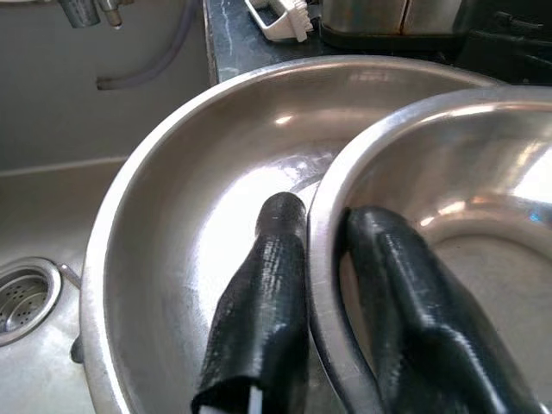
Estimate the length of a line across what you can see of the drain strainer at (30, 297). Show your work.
Real size ≈ 8.5 cm
Edge pixels: (30, 258), (30, 330)
Size in the image = 330 − 258 = 72 px
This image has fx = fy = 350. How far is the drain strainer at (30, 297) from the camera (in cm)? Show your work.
Depth = focal length × real size ÷ size in the image = 350 × 8.5 ÷ 72 = 41.3 cm
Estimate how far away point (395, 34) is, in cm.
23.9
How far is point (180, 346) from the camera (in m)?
0.106
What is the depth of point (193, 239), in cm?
13.5
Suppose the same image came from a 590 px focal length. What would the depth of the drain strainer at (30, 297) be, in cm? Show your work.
Depth = focal length × real size ÷ size in the image = 590 × 8.5 ÷ 72 = 69.7 cm
